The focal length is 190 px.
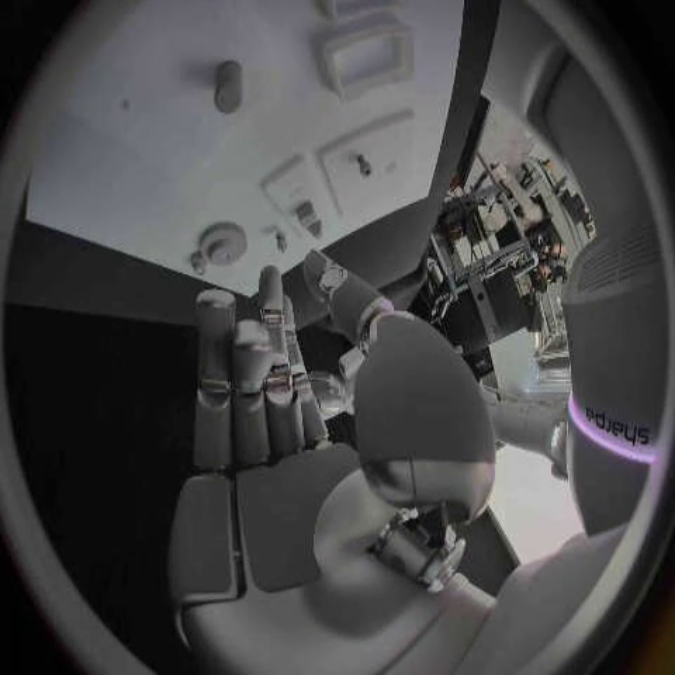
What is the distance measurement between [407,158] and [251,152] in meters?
0.19

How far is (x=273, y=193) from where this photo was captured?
18.4 cm

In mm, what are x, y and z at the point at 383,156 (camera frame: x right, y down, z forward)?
(60, -171, 181)

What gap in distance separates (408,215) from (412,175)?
10.7 cm

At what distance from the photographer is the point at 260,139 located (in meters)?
0.12

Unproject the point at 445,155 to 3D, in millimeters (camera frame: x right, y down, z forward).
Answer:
(164, -211, 197)

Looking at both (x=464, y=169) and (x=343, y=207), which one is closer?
(x=343, y=207)

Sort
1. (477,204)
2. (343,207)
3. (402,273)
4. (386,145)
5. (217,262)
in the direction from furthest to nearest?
(477,204) → (402,273) → (343,207) → (217,262) → (386,145)

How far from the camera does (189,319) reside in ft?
1.12

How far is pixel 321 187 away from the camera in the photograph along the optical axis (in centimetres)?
20.3

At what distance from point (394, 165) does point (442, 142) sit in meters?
0.08

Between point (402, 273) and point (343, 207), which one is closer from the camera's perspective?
point (343, 207)

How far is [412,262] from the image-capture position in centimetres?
57.7

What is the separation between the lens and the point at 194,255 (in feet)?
0.66

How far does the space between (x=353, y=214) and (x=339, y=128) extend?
133 mm

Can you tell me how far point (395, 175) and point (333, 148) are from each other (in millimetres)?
105

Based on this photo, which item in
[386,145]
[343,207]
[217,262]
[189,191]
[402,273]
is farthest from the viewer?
[402,273]

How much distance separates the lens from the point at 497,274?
93.5cm

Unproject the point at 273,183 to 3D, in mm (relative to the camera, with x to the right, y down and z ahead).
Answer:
(-63, -131, 172)

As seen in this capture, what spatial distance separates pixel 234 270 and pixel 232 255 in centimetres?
6.5

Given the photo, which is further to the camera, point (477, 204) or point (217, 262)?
point (477, 204)

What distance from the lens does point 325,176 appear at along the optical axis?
0.620 ft

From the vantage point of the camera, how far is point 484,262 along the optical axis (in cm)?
89.1
